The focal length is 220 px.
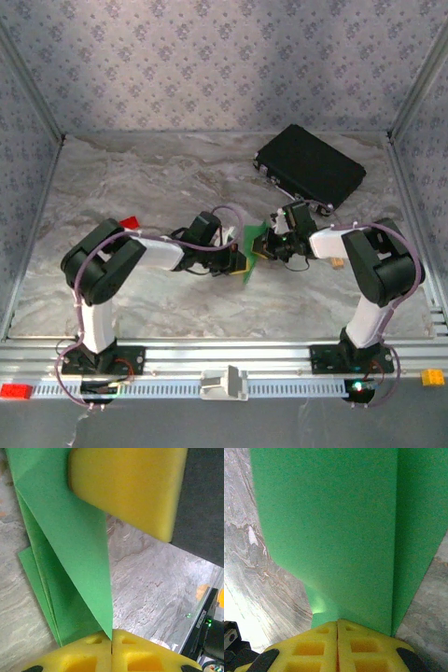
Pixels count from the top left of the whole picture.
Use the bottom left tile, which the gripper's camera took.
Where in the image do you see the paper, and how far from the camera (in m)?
[65,536], 0.080 m

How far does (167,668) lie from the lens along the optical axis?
6.2 cm

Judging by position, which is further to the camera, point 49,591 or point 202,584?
point 202,584

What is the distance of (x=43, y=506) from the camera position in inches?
2.79

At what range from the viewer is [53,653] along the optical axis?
70 mm

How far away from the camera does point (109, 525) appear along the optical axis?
107mm

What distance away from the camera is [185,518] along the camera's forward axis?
6.1cm

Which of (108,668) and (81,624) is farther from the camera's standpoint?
(81,624)

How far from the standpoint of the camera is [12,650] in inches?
2.93

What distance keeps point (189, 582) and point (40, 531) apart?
0.227 m

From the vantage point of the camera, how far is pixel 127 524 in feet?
0.397

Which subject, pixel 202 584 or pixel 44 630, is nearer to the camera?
pixel 44 630

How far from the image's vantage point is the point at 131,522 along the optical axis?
67 mm

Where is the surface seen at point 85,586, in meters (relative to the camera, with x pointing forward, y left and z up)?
(0.094, 0.011, -0.011)

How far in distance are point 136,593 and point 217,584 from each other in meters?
0.379

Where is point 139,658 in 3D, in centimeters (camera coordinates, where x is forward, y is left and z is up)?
(7.2, -0.9, -3.2)
